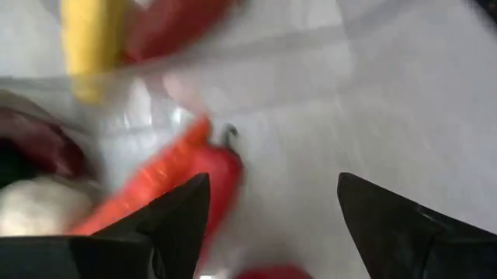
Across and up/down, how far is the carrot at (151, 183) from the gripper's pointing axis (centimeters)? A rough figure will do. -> Go 7cm left and 2cm down.
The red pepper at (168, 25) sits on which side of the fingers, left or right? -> Left, that's it.
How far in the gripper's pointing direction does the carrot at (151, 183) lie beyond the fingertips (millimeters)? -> Estimated 41mm.
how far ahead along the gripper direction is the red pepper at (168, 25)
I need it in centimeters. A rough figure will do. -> Still 12cm.
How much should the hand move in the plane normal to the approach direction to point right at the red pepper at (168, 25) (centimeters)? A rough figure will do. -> You'd move 7cm left and 7cm up.
